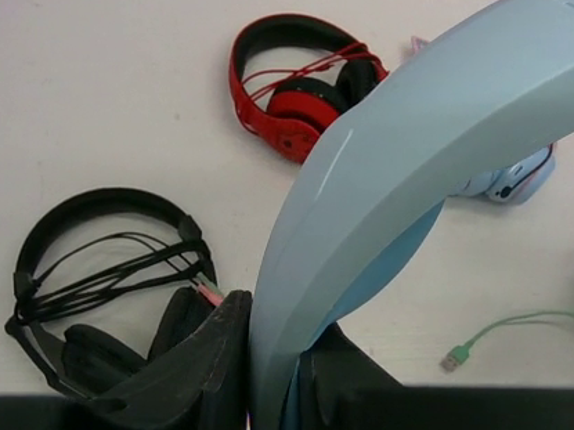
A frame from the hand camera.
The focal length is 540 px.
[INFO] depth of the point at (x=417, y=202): 0.084 meters
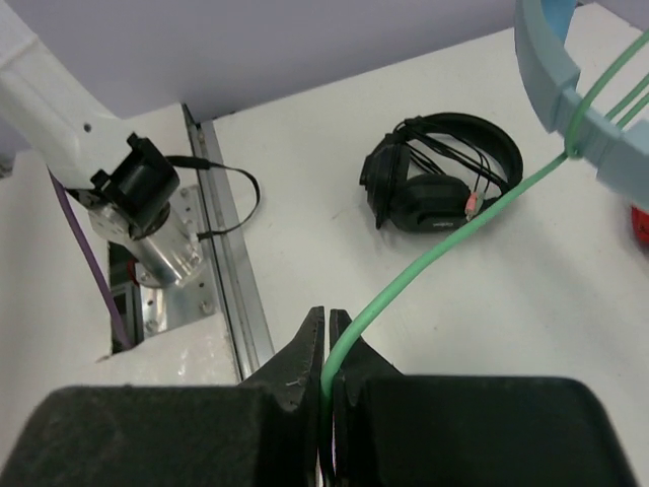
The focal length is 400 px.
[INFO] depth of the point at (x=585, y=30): 0.644 meters
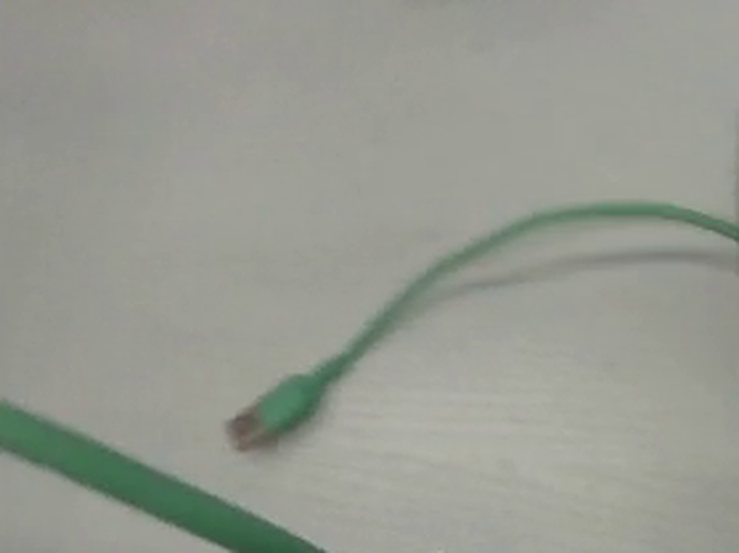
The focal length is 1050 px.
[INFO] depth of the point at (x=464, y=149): 0.328 meters
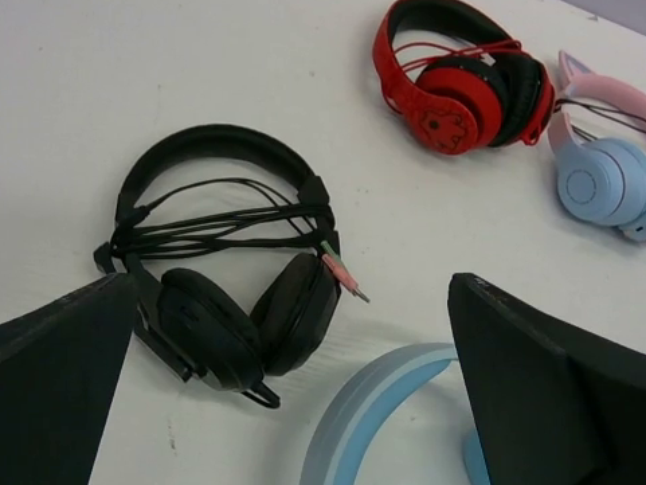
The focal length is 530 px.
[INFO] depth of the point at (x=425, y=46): 0.538 meters
